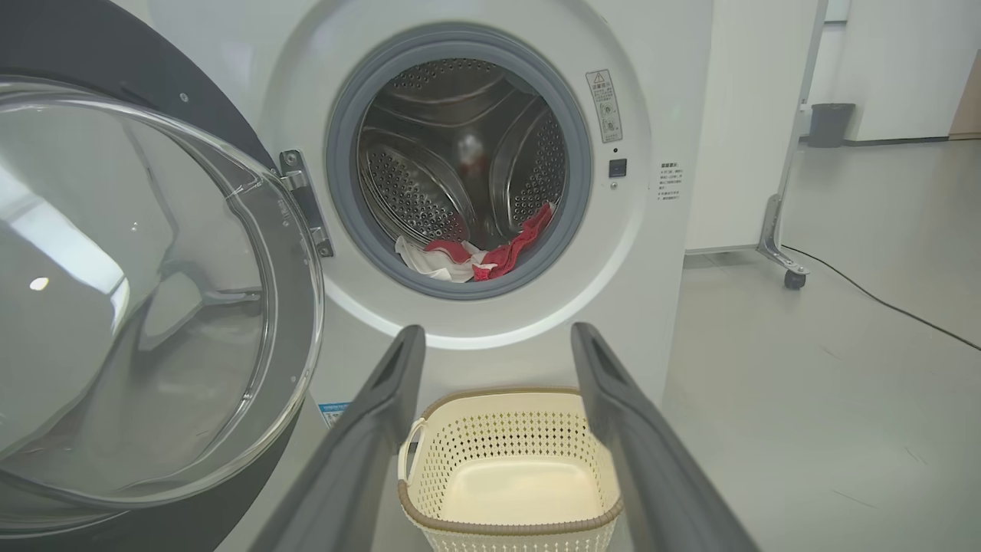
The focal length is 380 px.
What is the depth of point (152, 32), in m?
0.272
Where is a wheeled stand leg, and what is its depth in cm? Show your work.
Location: (795, 277)
Endpoints: (765, 214), (794, 289)
Span in the image = √((794 - 765)² + (289 - 214)²) = 80 px
Physical span ≈ 24.4 cm
Distance from the camera = focal length × physical span / span in the image = 380 × 24.4 / 80 = 115.9 cm
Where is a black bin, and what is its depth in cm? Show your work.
Location: (832, 113)
Endpoints: (828, 147), (834, 103)
Span in the image = √((834 - 828)² + (147 - 103)²) = 44 px
Physical span ≈ 29.6 cm
Distance from the camera = focal length × physical span / span in the image = 380 × 29.6 / 44 = 255.6 cm
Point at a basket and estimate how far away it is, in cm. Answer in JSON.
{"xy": [509, 487], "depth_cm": 60.4}
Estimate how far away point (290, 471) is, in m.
0.665
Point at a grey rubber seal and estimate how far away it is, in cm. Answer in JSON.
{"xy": [431, 43], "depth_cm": 39.5}
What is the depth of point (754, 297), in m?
1.039
